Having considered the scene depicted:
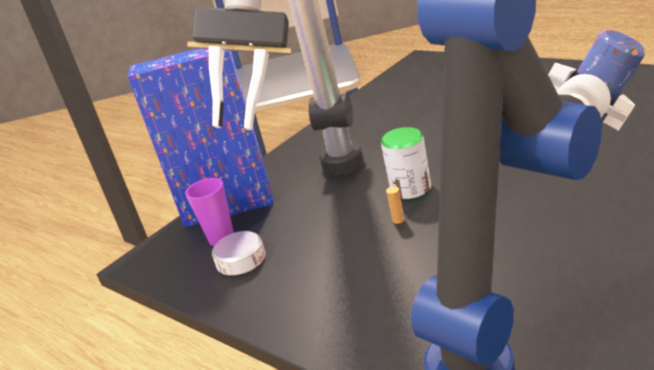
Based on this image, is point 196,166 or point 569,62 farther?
point 569,62

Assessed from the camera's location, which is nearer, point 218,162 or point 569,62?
point 218,162

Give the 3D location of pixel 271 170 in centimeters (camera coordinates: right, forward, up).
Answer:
(-11.4, 144.3, 3.0)

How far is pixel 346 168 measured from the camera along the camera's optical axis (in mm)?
1349

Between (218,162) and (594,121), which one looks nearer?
(594,121)

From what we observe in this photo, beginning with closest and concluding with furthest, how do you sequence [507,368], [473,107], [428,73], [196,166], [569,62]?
[473,107]
[507,368]
[196,166]
[569,62]
[428,73]

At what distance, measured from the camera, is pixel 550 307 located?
36.56 inches

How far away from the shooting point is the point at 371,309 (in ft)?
3.284

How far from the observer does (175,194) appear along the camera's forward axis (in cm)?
128.2

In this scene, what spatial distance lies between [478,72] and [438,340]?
308mm

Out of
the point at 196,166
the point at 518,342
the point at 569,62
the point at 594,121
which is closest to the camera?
the point at 594,121

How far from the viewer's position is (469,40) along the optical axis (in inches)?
26.84

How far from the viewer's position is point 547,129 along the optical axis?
728 millimetres

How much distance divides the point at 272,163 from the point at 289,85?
87.5cm

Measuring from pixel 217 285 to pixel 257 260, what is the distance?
2.95 inches

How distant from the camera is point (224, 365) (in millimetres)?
1878

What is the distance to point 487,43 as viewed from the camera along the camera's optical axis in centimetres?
67.3

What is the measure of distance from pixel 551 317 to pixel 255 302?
435mm

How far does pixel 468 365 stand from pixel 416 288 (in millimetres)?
226

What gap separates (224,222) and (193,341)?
0.892 m

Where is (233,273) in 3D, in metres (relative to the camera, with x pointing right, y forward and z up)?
(-0.153, 1.138, -0.145)

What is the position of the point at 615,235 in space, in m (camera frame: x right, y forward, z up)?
(0.427, 1.028, -0.075)

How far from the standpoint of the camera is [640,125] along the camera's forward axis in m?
1.287
